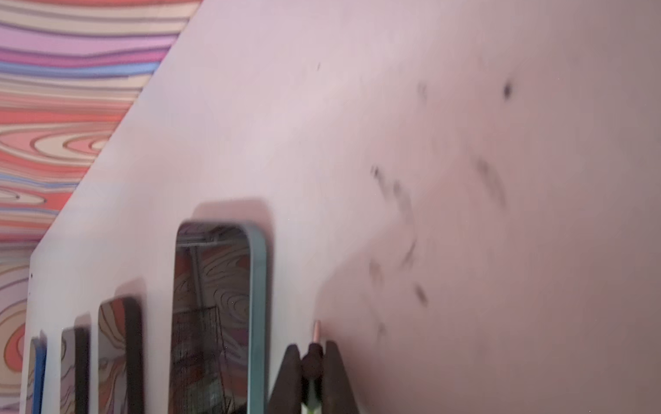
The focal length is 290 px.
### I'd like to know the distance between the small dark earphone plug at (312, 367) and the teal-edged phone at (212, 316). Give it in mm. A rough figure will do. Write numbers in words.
seventy-five millimetres

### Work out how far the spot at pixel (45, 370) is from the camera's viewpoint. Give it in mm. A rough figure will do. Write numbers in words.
four hundred eight millimetres

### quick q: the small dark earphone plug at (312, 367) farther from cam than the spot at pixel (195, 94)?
no

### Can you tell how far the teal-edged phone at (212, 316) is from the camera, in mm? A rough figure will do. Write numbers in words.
one hundred forty millimetres

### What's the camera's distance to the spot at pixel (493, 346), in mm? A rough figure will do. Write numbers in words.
seventy-five millimetres

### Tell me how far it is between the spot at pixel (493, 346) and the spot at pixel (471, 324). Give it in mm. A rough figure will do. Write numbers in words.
six millimetres

